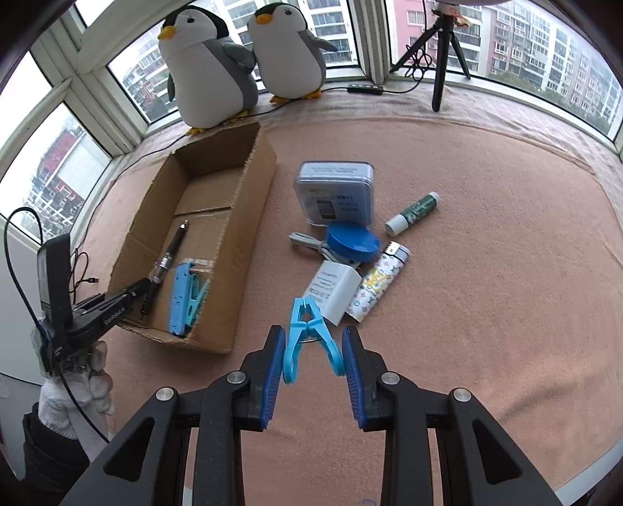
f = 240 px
The lip balm gets reached by a sideways scan starting at the image centre if the scan goes which way, left or right?
Answer:
right
To centre the lip balm in the frame, would a left or right pan of the camera help?
Answer:
right
If you slide a sheet of paper up over the printed photo from its bottom edge, which of the blue clothespin or the blue round lid gets hidden first?
Answer:
the blue clothespin
